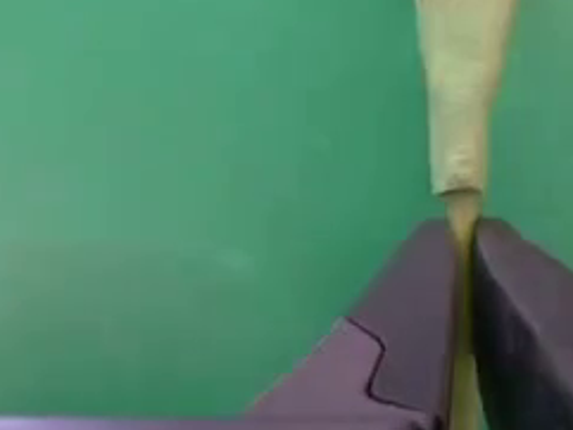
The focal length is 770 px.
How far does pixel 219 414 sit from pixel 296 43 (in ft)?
0.209

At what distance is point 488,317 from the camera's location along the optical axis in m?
0.088

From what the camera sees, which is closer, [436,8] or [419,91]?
[436,8]

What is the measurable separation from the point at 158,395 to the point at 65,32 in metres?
0.065

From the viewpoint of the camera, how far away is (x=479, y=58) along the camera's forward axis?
0.345ft

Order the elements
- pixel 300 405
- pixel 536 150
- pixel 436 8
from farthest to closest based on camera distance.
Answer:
pixel 536 150 → pixel 436 8 → pixel 300 405

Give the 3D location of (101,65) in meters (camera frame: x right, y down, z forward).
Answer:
(-0.032, -0.027, 0.140)

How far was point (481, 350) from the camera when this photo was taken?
0.307 feet

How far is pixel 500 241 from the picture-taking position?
9.3 cm

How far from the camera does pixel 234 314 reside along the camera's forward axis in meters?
0.131

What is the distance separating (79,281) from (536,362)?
0.279 ft

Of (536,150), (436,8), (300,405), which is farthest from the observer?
(536,150)

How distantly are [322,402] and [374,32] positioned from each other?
9.0 centimetres

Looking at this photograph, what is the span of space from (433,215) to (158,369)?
0.169 ft

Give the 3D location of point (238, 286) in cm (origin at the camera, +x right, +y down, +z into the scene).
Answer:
(-0.7, 1.1, 13.2)

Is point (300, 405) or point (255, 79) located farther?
point (255, 79)

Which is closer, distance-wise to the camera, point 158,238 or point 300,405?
point 300,405

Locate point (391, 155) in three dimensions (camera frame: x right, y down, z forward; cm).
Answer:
(1.8, -1.0, 13.3)

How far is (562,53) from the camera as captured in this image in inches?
5.21

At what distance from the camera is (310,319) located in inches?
5.14

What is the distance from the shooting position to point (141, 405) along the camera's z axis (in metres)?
0.132

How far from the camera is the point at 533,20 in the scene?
0.134 meters

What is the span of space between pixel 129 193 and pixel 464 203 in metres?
0.060
